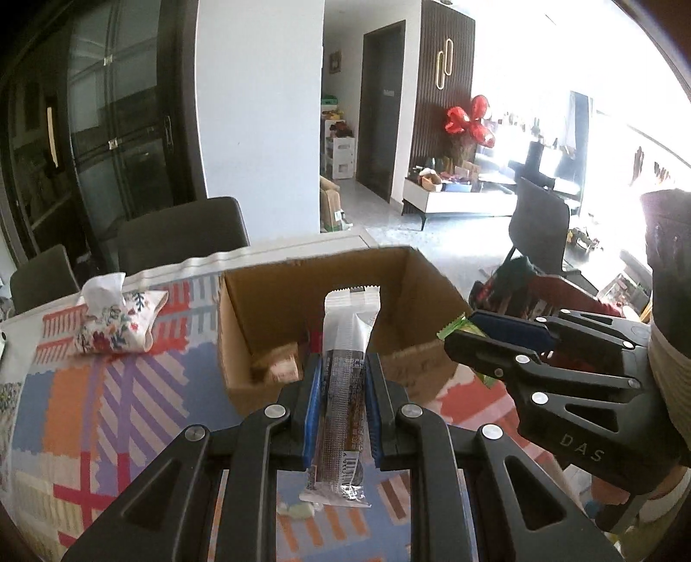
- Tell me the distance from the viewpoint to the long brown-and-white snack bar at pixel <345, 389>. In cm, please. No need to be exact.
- About 11 cm.
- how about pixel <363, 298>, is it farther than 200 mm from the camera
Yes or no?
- No
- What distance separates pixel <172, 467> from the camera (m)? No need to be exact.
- Estimated at 0.05 m.
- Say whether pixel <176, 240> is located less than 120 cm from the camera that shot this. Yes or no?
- Yes
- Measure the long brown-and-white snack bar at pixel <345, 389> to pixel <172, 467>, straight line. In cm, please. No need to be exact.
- Straight line: 8 cm.
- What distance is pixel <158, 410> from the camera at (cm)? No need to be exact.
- Looks like 27 cm.
